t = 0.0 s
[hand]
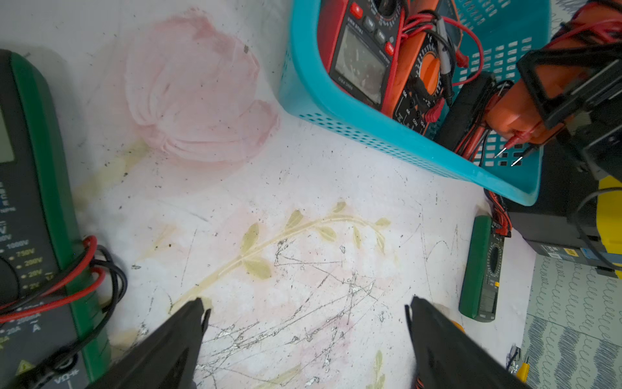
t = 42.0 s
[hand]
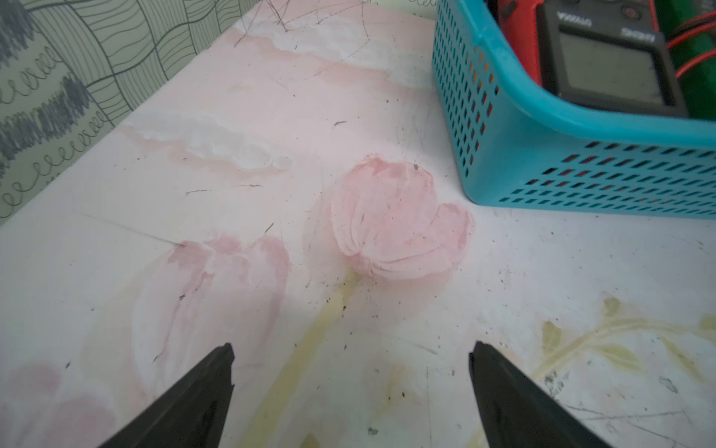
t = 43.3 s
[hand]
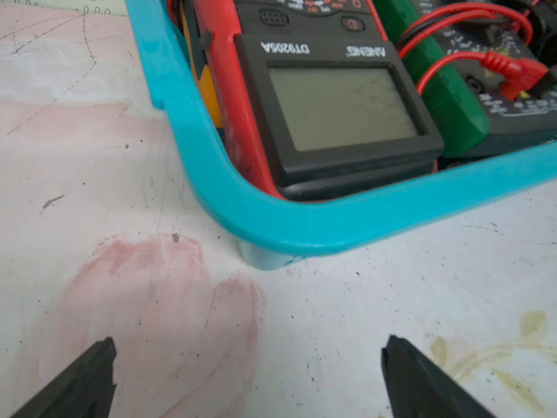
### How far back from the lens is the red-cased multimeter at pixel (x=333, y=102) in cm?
I'd estimate 10.9 cm.

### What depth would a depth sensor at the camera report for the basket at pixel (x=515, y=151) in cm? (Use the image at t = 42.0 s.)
Roughly 14.2 cm.

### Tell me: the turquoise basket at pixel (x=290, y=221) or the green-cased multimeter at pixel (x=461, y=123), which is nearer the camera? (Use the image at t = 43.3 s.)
It looks like the turquoise basket is nearer.

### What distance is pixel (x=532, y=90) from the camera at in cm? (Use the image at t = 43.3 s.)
The depth is 14.5 cm.

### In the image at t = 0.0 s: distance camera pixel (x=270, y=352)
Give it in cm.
About 20.2 cm from the camera.

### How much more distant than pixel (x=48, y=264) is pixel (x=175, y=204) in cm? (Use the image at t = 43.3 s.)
Depth difference is 3.9 cm.

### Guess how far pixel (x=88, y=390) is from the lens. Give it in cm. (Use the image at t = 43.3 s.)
Roughly 7.7 cm.

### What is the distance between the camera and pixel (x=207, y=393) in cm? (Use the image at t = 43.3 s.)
Looks like 13.7 cm.

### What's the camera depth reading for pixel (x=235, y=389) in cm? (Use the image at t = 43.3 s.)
Somewhere near 14.0 cm.

